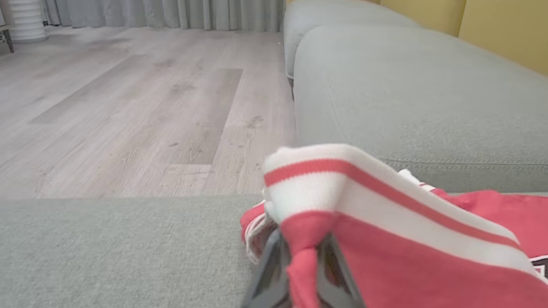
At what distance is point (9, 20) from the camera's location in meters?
2.500

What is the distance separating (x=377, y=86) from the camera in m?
0.677

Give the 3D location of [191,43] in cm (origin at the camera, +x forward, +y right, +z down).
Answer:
(290.8, -59.8, -79.4)

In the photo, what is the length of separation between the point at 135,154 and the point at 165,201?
3.208 feet

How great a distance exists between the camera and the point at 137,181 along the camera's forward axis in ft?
3.534

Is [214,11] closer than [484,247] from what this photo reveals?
No

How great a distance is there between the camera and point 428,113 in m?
0.550

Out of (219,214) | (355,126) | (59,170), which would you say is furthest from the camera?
(59,170)

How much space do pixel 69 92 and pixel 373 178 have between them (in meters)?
1.978

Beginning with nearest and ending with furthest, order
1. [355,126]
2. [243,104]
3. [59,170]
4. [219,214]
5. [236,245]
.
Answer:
[236,245] < [219,214] < [355,126] < [59,170] < [243,104]

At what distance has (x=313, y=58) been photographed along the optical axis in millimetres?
1029

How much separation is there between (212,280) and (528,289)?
162 millimetres

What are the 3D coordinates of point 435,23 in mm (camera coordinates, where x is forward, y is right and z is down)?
(1602, 677, -547)

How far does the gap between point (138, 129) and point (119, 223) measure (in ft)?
3.978

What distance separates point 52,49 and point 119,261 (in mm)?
2853

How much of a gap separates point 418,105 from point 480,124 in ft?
0.314

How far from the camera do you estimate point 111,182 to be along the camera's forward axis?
42.34 inches

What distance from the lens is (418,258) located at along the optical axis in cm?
10.5

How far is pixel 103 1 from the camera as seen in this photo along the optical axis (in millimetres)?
3465

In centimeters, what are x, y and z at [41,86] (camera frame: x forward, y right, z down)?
(188.6, -110.0, -31.4)

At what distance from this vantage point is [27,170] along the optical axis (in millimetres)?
1136

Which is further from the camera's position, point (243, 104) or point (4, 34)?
point (4, 34)
